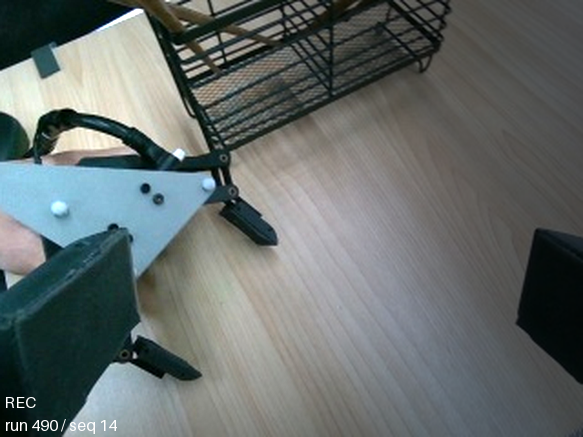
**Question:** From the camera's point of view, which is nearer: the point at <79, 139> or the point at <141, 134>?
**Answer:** the point at <141, 134>

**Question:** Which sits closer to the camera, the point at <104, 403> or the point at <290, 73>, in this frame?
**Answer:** the point at <104, 403>

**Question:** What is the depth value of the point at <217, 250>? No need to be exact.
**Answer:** approximately 11 inches

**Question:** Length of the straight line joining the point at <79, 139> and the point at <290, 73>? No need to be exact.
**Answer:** approximately 8 inches

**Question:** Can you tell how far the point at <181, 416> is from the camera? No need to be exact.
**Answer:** approximately 9 inches

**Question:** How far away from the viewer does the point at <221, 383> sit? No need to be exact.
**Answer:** approximately 10 inches

